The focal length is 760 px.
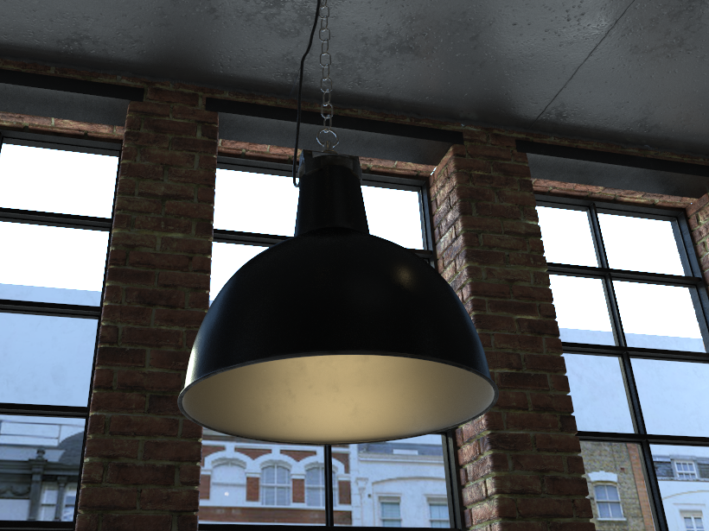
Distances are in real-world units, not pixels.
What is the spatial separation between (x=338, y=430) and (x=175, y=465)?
2.62 ft

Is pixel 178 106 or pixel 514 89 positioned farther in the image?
pixel 514 89

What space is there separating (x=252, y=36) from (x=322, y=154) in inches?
46.9

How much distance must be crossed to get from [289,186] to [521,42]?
3.31ft

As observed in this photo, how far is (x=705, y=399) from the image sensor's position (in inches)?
122

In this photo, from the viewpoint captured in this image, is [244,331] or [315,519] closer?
[244,331]

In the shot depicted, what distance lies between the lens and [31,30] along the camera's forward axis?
243cm

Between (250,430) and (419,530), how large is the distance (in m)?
1.24

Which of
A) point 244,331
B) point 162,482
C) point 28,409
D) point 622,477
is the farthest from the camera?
point 622,477

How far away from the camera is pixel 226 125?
2.76 m

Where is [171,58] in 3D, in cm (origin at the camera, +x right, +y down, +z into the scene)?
(-64, -72, 259)

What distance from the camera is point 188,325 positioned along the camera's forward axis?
2.30m

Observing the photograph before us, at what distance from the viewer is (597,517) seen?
274 centimetres

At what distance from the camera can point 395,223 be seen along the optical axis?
10.0 feet

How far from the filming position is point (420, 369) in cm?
149

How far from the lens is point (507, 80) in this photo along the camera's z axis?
280 centimetres

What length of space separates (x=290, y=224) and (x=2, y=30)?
1.20 meters

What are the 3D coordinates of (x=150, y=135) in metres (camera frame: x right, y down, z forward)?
(-0.70, -0.44, 2.56)

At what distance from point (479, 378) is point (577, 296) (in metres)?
1.93

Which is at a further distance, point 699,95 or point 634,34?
point 699,95

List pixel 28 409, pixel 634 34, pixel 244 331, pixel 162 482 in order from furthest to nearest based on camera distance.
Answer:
pixel 634 34
pixel 28 409
pixel 162 482
pixel 244 331

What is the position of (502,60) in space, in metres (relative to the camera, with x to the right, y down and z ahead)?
(0.52, -0.72, 2.69)

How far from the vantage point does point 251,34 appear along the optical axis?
2.51 meters
